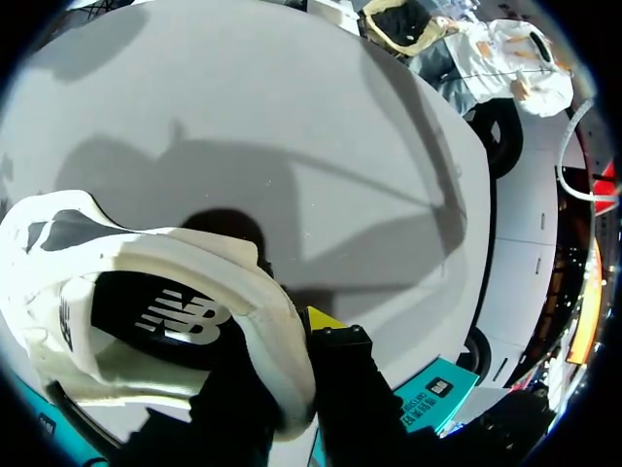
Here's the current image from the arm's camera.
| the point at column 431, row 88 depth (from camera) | 28.1 cm |
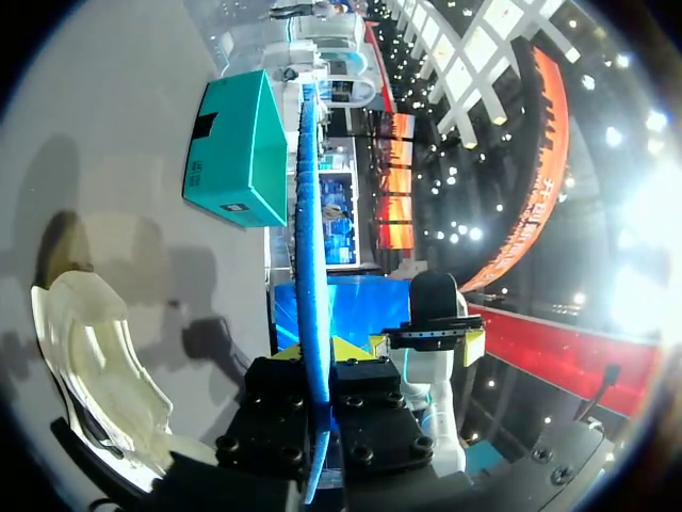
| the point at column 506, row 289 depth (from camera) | 411.3 cm |
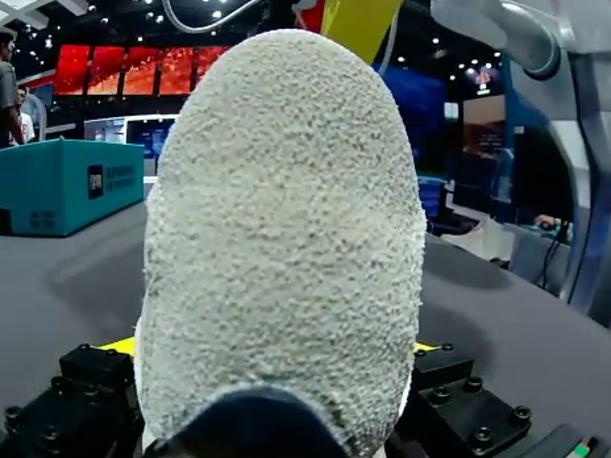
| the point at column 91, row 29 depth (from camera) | 315.9 cm |
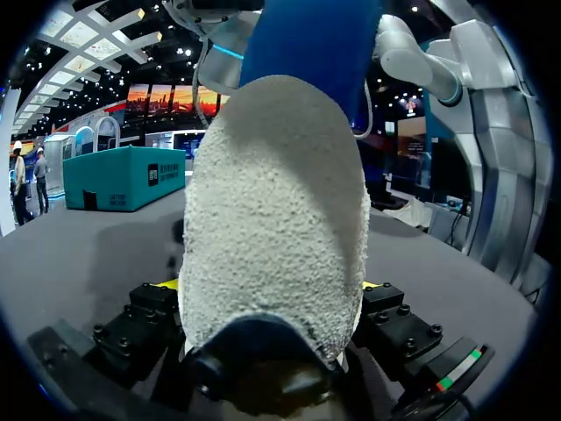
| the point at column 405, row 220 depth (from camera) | 163.7 cm |
